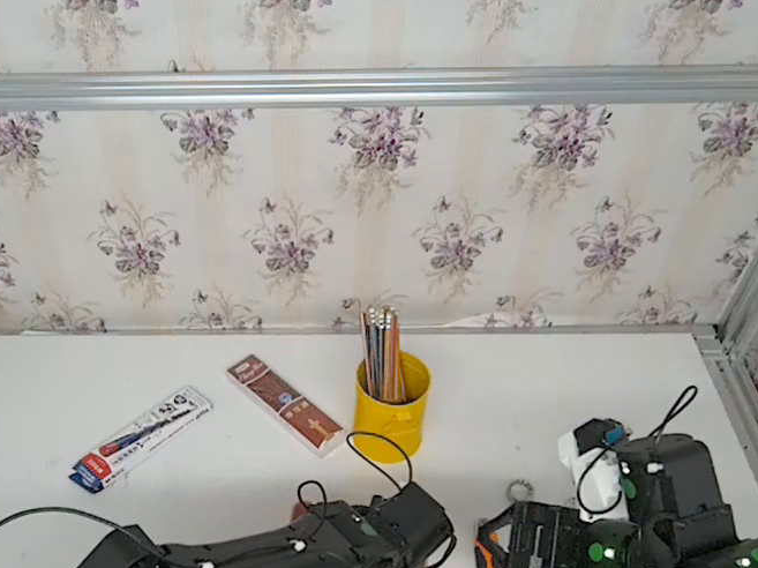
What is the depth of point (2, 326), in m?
1.255
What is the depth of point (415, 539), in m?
0.767
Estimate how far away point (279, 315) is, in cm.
125.3
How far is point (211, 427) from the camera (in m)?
1.126
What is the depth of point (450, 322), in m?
1.262
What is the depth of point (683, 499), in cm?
61.3
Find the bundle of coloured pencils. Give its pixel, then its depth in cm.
(387, 378), 103.3 cm
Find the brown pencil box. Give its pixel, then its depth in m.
(320, 432), 1.101 m
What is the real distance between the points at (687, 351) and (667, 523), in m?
0.701
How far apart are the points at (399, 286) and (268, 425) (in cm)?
28.8
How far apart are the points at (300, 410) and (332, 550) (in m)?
0.487
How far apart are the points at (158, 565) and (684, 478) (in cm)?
38.1
